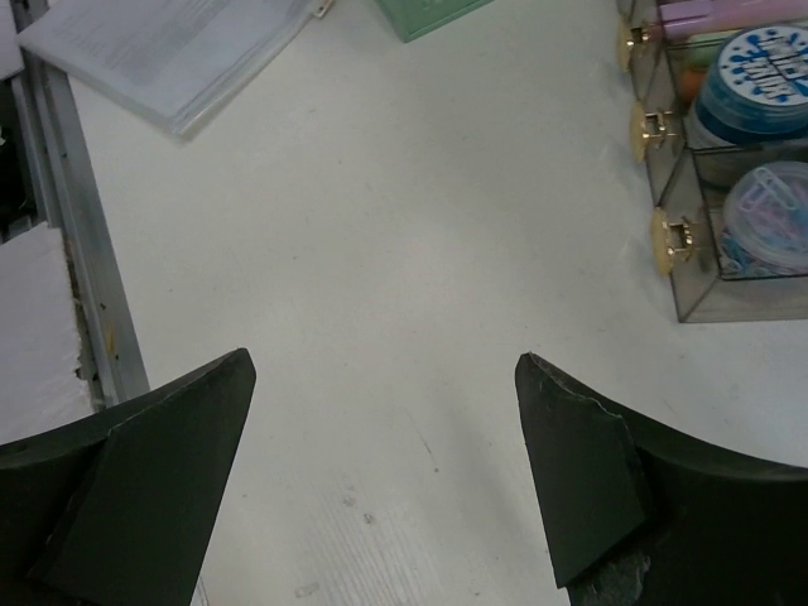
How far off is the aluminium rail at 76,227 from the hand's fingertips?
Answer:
My estimate: 42 cm.
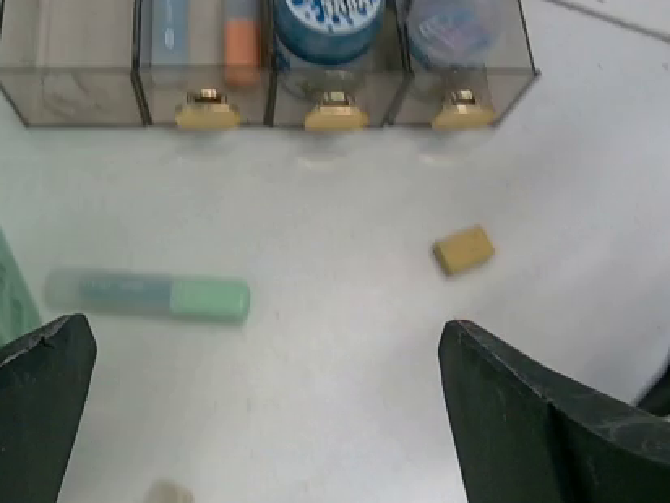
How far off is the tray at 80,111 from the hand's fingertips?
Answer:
My estimate: 29 cm.
